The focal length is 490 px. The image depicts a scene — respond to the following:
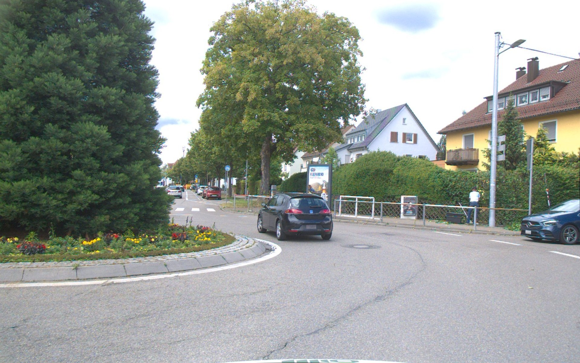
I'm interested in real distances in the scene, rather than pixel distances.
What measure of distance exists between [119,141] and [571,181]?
1991 cm

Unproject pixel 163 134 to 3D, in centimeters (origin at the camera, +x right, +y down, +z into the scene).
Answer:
(-355, -113, 1326)

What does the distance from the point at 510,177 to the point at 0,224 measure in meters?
20.4

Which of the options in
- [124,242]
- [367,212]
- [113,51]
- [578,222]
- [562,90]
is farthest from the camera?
[562,90]

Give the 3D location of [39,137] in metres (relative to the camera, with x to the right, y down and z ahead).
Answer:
(-5.76, -0.89, 11.02)

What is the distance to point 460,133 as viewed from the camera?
139ft

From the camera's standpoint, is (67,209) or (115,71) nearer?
(67,209)

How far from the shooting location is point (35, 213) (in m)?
10.2

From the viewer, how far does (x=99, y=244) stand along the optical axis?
9.62m

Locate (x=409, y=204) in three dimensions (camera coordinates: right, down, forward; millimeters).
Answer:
(5851, 1242, 24807)

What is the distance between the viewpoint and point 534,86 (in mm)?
35438

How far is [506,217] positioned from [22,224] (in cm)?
1973

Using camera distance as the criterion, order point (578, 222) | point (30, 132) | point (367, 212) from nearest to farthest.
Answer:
point (30, 132) → point (578, 222) → point (367, 212)

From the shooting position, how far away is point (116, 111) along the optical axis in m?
11.6

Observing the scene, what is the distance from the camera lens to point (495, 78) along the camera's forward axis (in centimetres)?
2270

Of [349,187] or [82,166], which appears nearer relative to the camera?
[82,166]

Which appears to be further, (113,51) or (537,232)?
(537,232)

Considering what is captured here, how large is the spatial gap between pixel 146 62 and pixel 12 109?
12.8 ft

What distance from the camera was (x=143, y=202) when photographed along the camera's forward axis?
40.4ft

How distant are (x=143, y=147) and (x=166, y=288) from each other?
18.6ft

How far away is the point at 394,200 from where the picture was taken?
2574 centimetres

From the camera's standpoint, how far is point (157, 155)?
13.0 m

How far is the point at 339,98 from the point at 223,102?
8.93 metres
